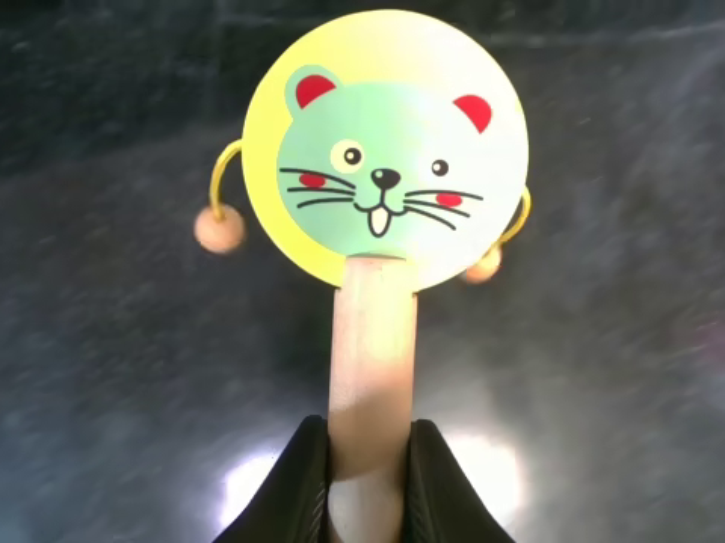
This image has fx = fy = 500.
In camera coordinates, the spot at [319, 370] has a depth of 212 mm.
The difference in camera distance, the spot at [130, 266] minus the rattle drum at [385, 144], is 137 mm.
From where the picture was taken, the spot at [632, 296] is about 226 mm away.
